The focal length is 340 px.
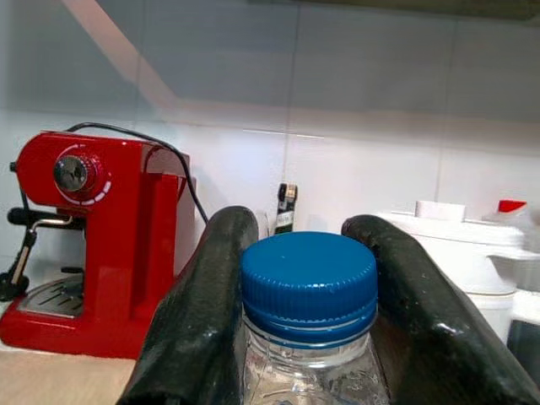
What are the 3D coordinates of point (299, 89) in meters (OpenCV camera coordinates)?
(0.055, -0.202, 0.637)

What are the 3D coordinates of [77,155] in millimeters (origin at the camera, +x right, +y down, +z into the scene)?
(-239, -51, 419)

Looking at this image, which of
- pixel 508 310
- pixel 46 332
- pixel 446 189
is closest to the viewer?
pixel 508 310

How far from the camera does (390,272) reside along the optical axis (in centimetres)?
6.7

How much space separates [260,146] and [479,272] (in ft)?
1.34

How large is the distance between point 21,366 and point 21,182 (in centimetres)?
22.1

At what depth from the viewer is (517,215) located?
1.758 feet

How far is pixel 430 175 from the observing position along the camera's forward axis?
62.8 centimetres

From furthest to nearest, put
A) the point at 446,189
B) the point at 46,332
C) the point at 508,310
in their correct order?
the point at 446,189
the point at 46,332
the point at 508,310

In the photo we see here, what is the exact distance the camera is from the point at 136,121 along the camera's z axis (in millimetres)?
647

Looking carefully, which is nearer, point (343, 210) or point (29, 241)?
point (29, 241)

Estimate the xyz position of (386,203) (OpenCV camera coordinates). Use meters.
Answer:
(0.216, 0.013, 0.631)

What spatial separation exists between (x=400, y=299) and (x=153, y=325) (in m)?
0.04

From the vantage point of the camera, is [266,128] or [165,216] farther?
[266,128]

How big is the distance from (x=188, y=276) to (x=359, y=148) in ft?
1.98

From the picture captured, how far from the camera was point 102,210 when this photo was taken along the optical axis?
428mm

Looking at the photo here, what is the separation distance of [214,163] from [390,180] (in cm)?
33.0

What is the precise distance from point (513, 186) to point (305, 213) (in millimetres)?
387

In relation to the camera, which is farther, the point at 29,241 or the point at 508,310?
the point at 29,241

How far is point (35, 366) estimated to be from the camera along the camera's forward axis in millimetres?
387

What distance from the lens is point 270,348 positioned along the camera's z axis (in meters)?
0.07

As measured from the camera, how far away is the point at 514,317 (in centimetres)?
37.7

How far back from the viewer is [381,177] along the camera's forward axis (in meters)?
0.63
